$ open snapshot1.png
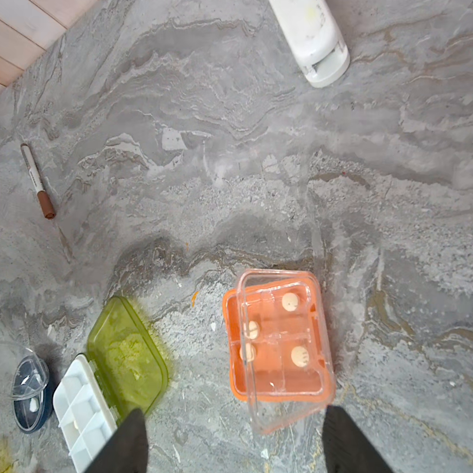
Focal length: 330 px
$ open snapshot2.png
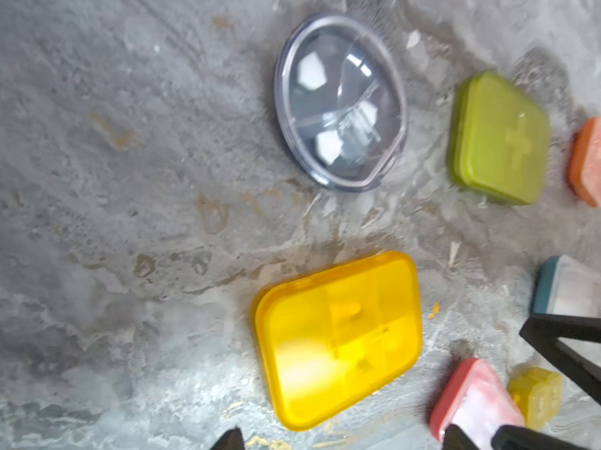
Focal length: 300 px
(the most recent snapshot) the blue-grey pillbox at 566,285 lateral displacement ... Right by 21.5cm
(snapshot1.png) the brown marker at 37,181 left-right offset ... Left by 26.7cm
